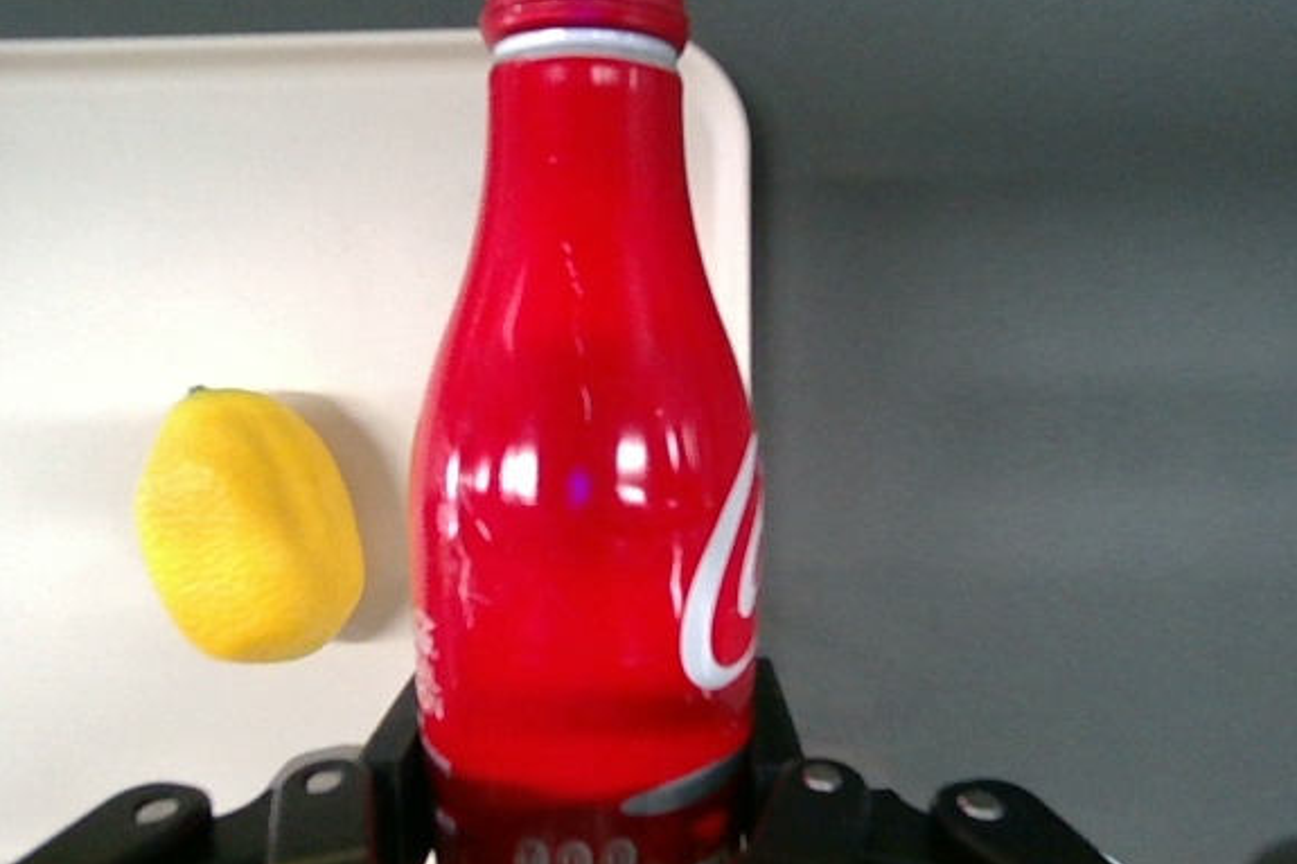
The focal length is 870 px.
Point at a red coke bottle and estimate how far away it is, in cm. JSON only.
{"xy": [587, 463], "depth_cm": 10.3}
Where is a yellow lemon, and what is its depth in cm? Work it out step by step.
Location: (240, 508)
Edge pixels: (212, 391), (280, 660)
Apparent size = sqrt((280 - 212)**2 + (660 - 391)**2) = 277 px
Physical size ~ 7.9 cm
Depth = focal length * physical size / apparent size = 870 * 7.9 / 277 = 24.8 cm
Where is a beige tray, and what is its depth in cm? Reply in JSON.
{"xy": [145, 219], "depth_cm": 26.9}
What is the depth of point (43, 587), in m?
0.282
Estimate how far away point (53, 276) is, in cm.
27.1
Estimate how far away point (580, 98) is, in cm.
10.7
